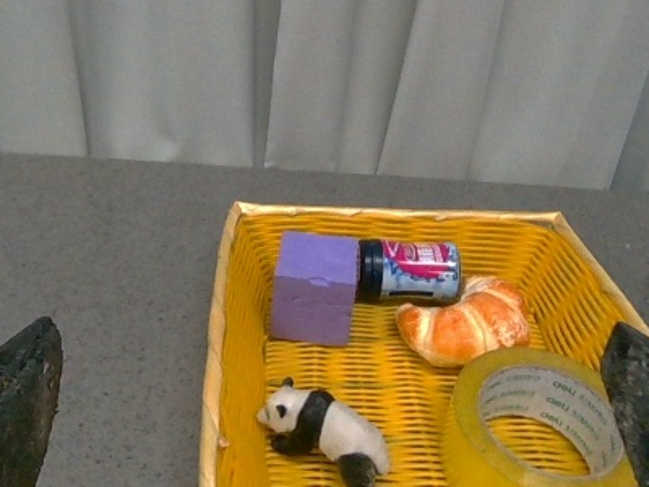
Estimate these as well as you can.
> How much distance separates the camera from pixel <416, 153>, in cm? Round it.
71 centimetres
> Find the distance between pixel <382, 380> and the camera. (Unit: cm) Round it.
47 centimetres
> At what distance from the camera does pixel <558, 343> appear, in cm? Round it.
51 centimetres
